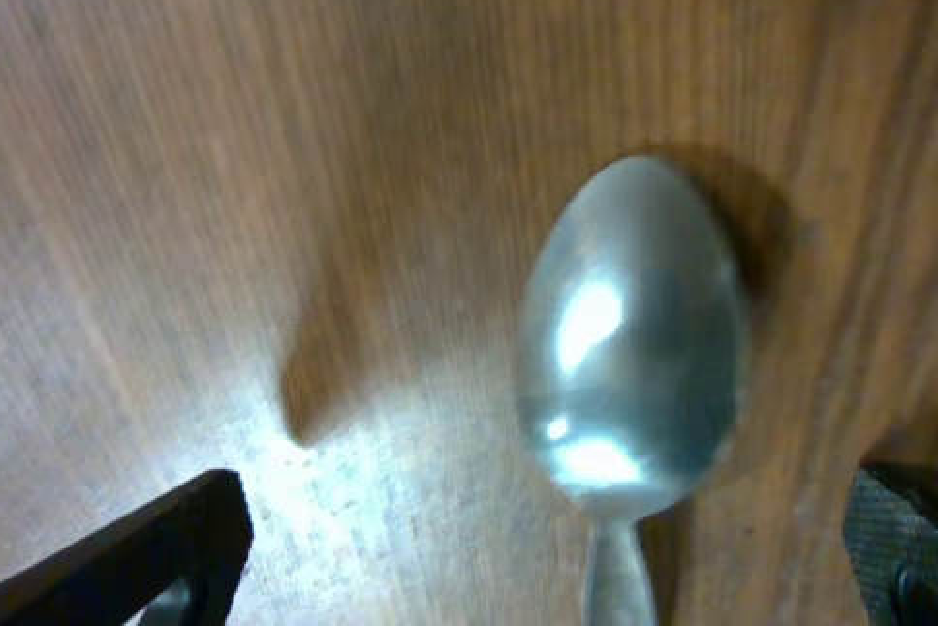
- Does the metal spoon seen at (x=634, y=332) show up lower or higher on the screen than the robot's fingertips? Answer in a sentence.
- In the image, the metal spoon seen at (x=634, y=332) appears higher than the robot's fingertips.
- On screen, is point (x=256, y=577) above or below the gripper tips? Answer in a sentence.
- Point (x=256, y=577) appears below the gripper tips in the image.
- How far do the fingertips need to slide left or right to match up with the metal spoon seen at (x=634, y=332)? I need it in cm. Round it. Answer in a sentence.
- The arm's lateral step to align the jaws with the metal spoon seen at (x=634, y=332) is 1 cm to the right.
